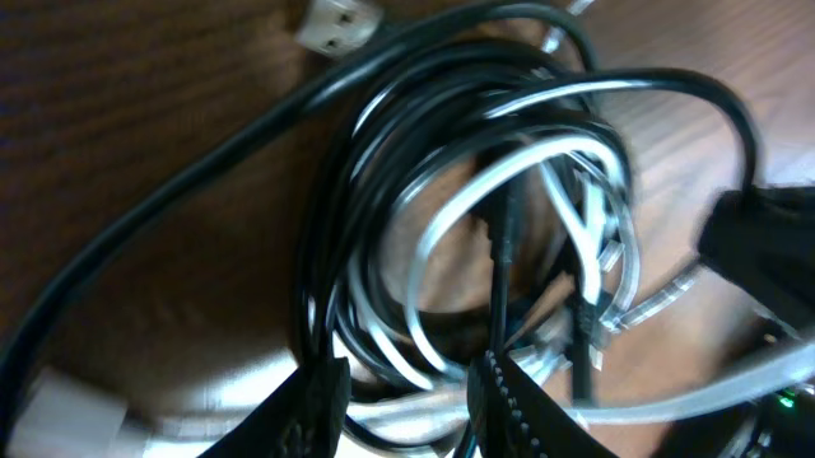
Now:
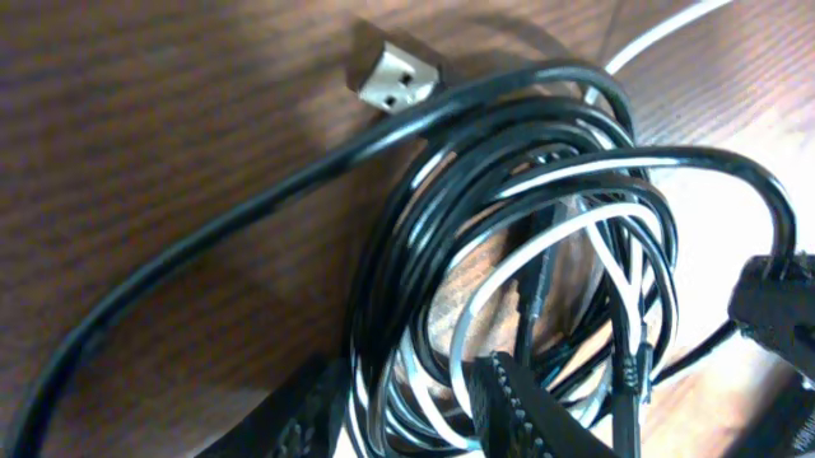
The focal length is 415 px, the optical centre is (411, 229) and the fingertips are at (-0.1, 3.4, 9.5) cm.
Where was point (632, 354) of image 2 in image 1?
[590, 304]
